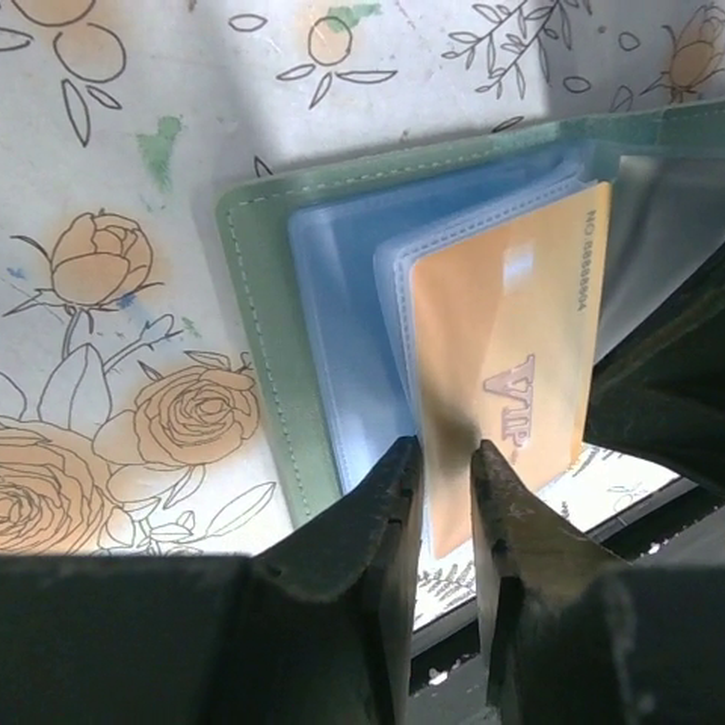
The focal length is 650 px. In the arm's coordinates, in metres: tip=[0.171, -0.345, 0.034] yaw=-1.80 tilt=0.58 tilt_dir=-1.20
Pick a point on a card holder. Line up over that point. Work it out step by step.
Card holder: pixel (707, 135)
Where the gripper would land: (442, 448)
Error right in the picture ≈ 0.088 m
Error up in the picture ≈ 0.058 m
Picture right, in the arm's axes = (cos(yaw), sin(yaw)) = (cos(-1.80), sin(-1.80)) = (-0.227, -0.974)
Picture up, in the arm's axes = (-sin(yaw), cos(yaw)) = (0.974, -0.227)
Move = error right × picture right + error up × picture up = 0.088 × (-0.227, -0.974) + 0.058 × (0.974, -0.227) = (0.037, -0.099) m
New position = tip + move = (0.171, -0.345) + (0.037, -0.099) = (0.208, -0.444) m
Distance to move = √(0.037² + (-0.099)²) = 0.106 m
Already lined up (within 0.02 m)? 0.106 ≥ 0.02, so no
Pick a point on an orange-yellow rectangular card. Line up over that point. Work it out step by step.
Orange-yellow rectangular card: pixel (506, 287)
Where the gripper would land: (442, 448)
Error right in the picture ≈ 0.016 m
Error up in the picture ≈ 0.037 m
Picture right, in the arm's axes = (cos(yaw), sin(yaw)) = (cos(-1.80), sin(-1.80)) = (-0.227, -0.974)
Picture up, in the arm's axes = (-sin(yaw), cos(yaw)) = (0.974, -0.227)
Move = error right × picture right + error up × picture up = 0.016 × (-0.227, -0.974) + 0.037 × (0.974, -0.227) = (0.032, -0.024) m
New position = tip + move = (0.171, -0.345) + (0.032, -0.024) = (0.203, -0.369) m
Distance to move = √(0.032² + (-0.024)²) = 0.040 m
Already lined up (within 0.02 m)? 0.040 ≥ 0.02, so no
